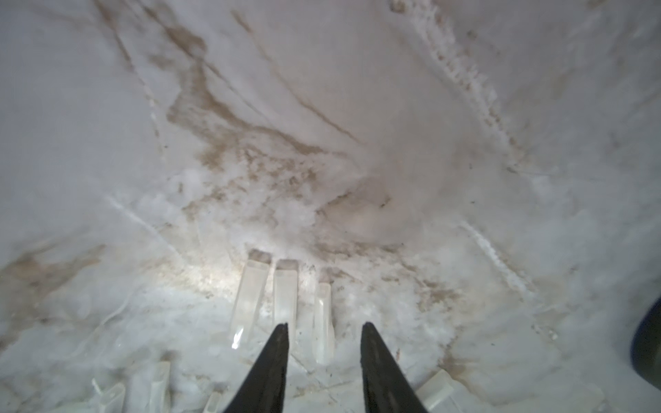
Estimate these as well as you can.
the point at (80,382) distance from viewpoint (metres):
0.13
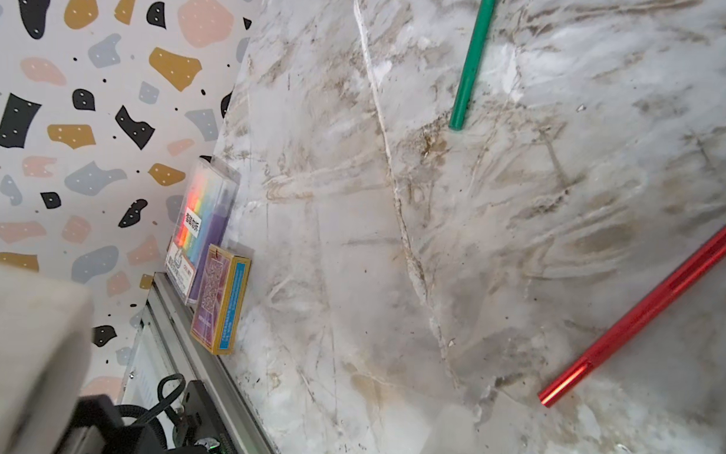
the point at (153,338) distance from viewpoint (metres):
0.54
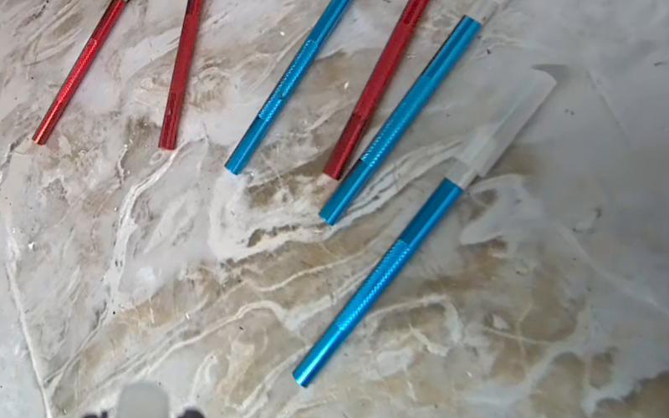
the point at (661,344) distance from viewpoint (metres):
0.23
